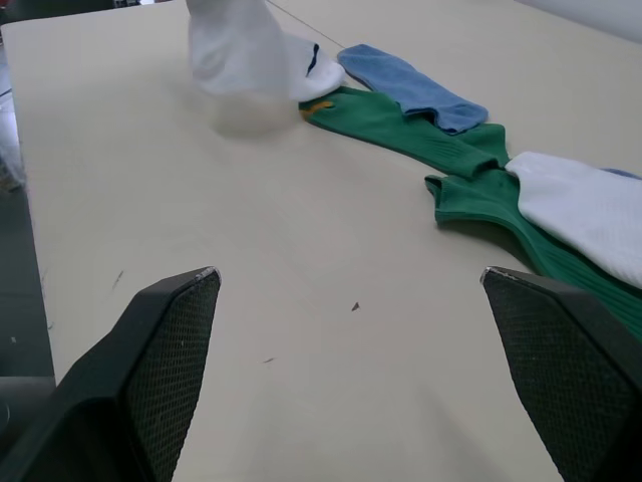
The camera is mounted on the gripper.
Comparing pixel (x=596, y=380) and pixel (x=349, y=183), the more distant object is pixel (x=349, y=183).
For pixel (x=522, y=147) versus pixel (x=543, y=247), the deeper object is pixel (x=522, y=147).
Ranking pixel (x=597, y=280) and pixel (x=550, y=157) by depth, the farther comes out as pixel (x=550, y=157).
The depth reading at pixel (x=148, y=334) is 0.065 metres.
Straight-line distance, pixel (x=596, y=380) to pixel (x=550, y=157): 0.317 metres.
